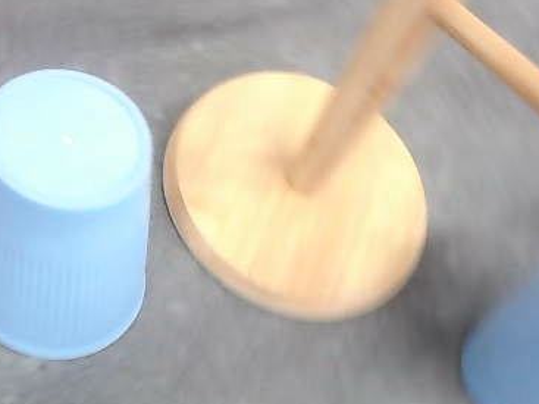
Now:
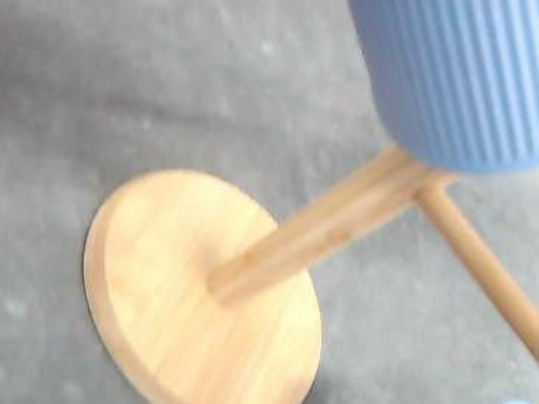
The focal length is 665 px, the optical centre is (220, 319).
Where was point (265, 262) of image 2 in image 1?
[324, 138]
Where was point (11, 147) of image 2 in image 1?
hidden
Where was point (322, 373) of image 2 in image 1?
[435, 232]
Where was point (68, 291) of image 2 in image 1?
[155, 223]
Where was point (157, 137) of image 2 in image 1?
[211, 53]
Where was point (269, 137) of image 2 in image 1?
[332, 10]
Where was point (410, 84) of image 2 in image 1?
out of view
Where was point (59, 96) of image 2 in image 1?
[109, 49]
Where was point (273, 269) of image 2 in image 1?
[335, 143]
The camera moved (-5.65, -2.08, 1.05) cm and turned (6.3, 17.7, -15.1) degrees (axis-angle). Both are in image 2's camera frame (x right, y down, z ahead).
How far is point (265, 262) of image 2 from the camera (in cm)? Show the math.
In image 1: (324, 138)
Lens distortion: small
Corrected for the turn = (324, 138) rotated by (-6.3, -17.7, 15.1) degrees = (152, 221)
Disparity in x = 152 - 265 = -113 px
Pixels from centre = 152 - 220 = -68 px
Depth = (focal length * move right - pixels from centre * move ahead) / disparity = (665 * (-5.65) - (-68) * 1.05) / (-113) = (-3757.25 - (-71.4)) / (-113) = -3685.85 / (-113) = 32.6 cm
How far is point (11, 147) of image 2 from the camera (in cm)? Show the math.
In image 1: hidden, so can't triangulate
Estimated depth: about 32.9 cm
